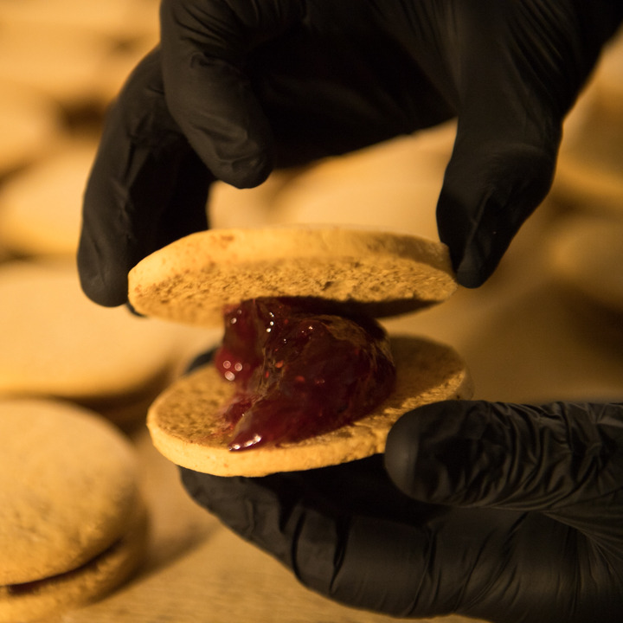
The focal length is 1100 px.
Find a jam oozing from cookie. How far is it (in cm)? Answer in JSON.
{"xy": [299, 370], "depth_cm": 20.2}
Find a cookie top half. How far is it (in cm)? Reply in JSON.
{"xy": [292, 272], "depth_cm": 19.6}
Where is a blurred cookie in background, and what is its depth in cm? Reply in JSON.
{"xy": [48, 340], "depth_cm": 29.9}
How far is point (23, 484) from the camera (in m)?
0.243
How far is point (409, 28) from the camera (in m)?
0.236
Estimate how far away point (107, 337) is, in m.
0.301
